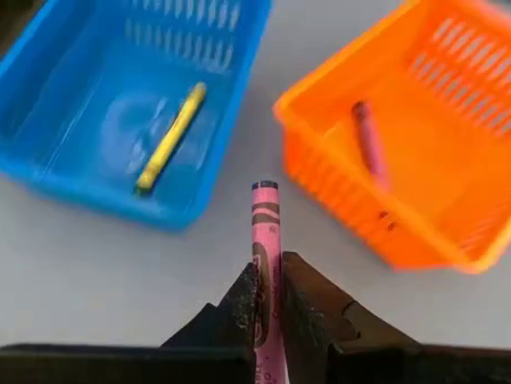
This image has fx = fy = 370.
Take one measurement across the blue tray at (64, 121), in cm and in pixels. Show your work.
True size ≈ 11.3 cm
Opposite edges: (10, 50), (234, 121)
Size in the image = √((234 - 10)² + (121 - 50)²) = 235 px
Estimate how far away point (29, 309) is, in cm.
18.1
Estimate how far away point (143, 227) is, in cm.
20.2
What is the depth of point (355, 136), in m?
0.235
